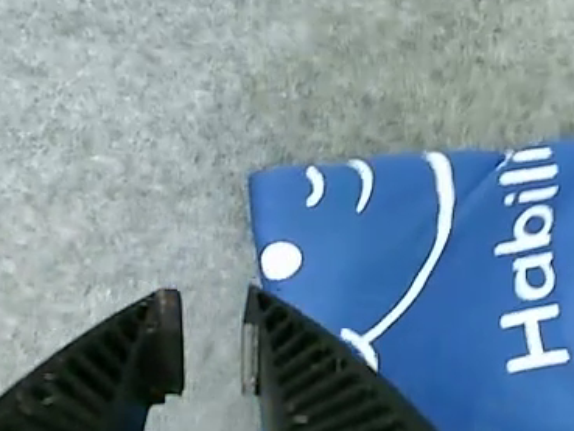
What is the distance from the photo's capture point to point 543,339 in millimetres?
212

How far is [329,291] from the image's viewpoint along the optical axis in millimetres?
194

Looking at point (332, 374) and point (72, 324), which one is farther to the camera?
point (72, 324)

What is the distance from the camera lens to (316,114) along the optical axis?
0.215m

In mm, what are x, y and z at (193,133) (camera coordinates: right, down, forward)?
(-28, -25, 208)

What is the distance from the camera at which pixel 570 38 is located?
232 mm

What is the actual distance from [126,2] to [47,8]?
0.076 feet

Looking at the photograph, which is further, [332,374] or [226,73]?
[226,73]

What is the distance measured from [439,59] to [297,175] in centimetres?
6.3

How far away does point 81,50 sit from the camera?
0.201 meters

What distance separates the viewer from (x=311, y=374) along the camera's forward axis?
4.20 inches

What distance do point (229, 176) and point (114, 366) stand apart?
0.354ft

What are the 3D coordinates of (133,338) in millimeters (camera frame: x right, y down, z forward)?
(-26, 21, 117)

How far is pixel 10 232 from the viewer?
196 mm

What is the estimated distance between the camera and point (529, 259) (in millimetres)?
214

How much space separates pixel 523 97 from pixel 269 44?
8.1 cm

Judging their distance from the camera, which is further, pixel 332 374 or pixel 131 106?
pixel 131 106

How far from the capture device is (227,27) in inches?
8.28

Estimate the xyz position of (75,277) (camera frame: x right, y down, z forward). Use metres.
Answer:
(-0.061, 0.018, 0.200)

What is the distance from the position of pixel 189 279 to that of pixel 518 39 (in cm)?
12.6

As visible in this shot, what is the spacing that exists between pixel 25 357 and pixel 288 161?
0.096 metres
